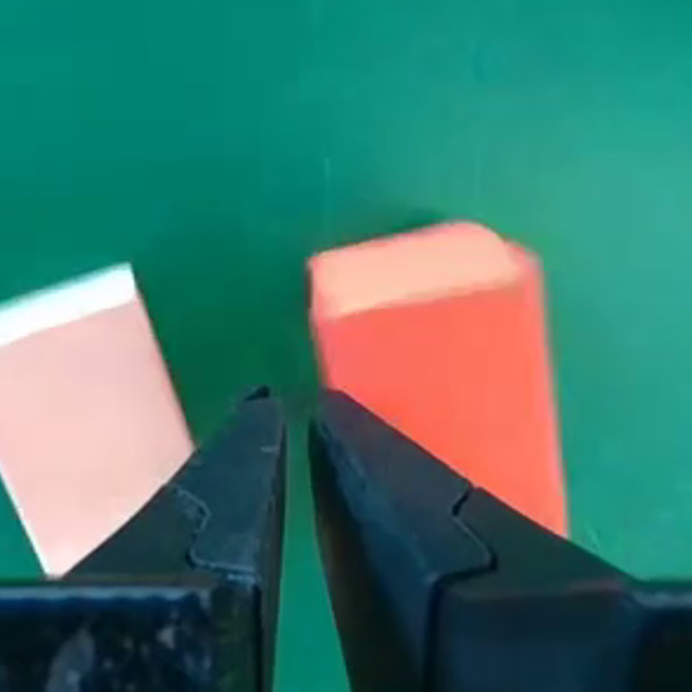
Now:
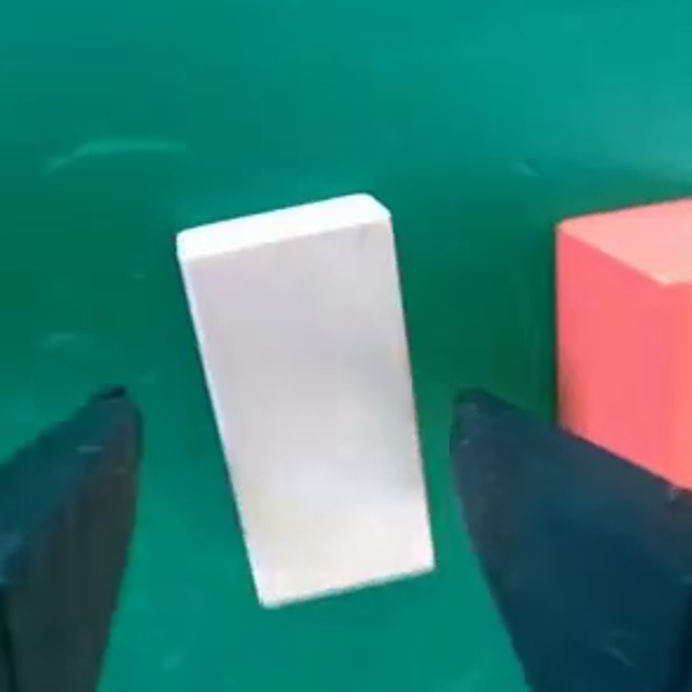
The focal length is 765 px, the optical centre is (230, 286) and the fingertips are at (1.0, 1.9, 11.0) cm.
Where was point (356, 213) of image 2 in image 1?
[104, 297]
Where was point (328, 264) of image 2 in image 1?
[80, 345]
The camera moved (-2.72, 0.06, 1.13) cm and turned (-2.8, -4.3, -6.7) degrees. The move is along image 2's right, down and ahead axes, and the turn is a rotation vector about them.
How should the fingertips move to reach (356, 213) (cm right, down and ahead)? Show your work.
In image 1: (104, 297)
Lens distortion: small
Without the rotation = (104, 297) rotated by (2.8, 4.3, 6.7) degrees = (164, 248)
Disparity in x = 164 − 356 = -192 px
Pixels from centre = 164 − 230 = -66 px
Depth = (focal length × move right − pixels from centre × move ahead) ÷ disparity = (765 × (-2.72) − (-66) × 1.13) ÷ (-192) = (-2080.8 − (-74.58)) ÷ (-192) = -2006.22 ÷ (-192) = 10.4 cm
Right of the camera = (x − centre x) × depth ÷ focal length = (356 − 230) × 10.4 ÷ 765 = 1.7 cm
Down from the camera = (y − centre y) × depth ÷ focal length = (213 − 286) × 10.4 ÷ 765 = -1.0 cm
Offset = (right, down, depth) − fingertips = (1.7, -1.0, 10.4) − (1.0, 1.9, 11.0) = (0.7, -2.9, -0.6) cm
Would closing now pinch that exact spot? no
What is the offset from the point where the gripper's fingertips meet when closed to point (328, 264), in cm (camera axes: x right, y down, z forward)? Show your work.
In image 1: (80, 345)
Lens distortion: small
Without the rotation = (80, 345) rotated by (2.8, 4.3, 6.7) degrees = (135, 293)
Disparity in x = 135 − 328 = -193 px
Pixels from centre = 135 − 230 = -95 px
Depth = (focal length × move right − pixels from centre × move ahead) ÷ disparity = (765 × (-2.72) − (-95) × 1.13) ÷ (-193) = (-2080.8 − (-107.35)) ÷ (-193) = -1973.45 ÷ (-193) = 10.2 cm
Right of the camera = (x − centre x) × depth ÷ focal length = (328 − 230) × 10.2 ÷ 765 = 1.3 cm
Down from the camera = (y − centre y) × depth ÷ focal length = (264 − 286) × 10.2 ÷ 765 = -0.3 cm
Offset = (right, down, depth) − fingertips = (1.3, -0.3, 10.2) − (1.0, 1.9, 11.0) = (0.3, -2.2, -0.8) cm
Would closing now pinch that exact spot? no
